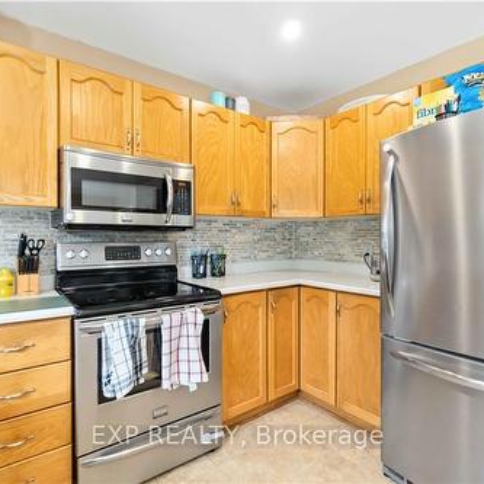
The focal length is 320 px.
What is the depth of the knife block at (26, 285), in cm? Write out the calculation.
Edges: (16, 284), (40, 284)
Actual span ≈ 12.9 cm
Apparent span = 40 - 16 = 24 px
Depth = focal length · actual span / apparent span = 320 · 12.9 / 24 = 172.0 cm
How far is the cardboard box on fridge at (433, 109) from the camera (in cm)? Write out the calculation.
Edges: (413, 113), (457, 99)
Actual span ≈ 22.3 cm
Apparent span = √((457 - 413)² + (113 - 99)²) = 46 px
Depth = focal length · actual span / apparent span = 320 · 22.3 / 46 = 155.1 cm
